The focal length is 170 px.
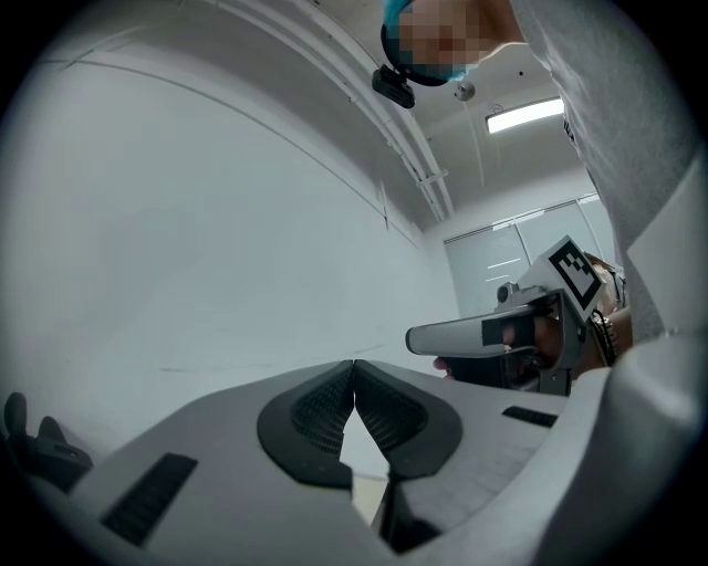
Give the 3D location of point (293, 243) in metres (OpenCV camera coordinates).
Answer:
(-0.240, -0.151, 0.639)

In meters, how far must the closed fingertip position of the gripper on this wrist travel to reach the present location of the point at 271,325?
0.491

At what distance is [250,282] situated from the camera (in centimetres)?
48.0

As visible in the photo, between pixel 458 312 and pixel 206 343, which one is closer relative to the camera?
pixel 206 343

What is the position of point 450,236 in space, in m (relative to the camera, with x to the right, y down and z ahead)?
(1.392, -0.652, 2.156)

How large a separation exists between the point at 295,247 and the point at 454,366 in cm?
65.0

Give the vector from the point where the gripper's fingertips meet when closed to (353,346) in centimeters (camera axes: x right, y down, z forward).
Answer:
(-0.9, 25.9, 65.5)

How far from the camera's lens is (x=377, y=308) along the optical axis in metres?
0.991

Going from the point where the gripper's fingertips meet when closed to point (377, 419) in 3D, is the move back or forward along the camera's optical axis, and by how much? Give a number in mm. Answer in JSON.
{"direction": "back", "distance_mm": 31}

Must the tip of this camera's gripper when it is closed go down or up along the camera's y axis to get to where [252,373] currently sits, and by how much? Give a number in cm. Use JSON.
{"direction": "down", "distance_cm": 22.2}

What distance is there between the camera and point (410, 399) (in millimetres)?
62

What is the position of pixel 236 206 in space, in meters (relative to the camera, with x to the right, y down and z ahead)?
(-0.401, -0.257, 0.473)

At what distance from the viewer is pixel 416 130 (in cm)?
108.7

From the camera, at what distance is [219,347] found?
367mm

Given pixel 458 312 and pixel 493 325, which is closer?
pixel 493 325

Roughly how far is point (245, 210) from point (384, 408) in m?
0.659

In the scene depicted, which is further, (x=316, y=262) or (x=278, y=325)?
(x=316, y=262)

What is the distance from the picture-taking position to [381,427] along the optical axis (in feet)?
0.250

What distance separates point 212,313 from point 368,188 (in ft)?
4.630

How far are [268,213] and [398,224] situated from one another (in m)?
1.372

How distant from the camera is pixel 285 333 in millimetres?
537

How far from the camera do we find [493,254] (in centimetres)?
177.6

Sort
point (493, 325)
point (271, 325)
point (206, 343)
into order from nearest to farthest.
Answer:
point (493, 325)
point (206, 343)
point (271, 325)

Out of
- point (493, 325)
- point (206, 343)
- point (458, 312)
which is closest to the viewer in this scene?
point (493, 325)

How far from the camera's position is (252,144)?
0.540 metres

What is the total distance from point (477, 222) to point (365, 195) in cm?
176.4

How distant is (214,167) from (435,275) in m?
2.445
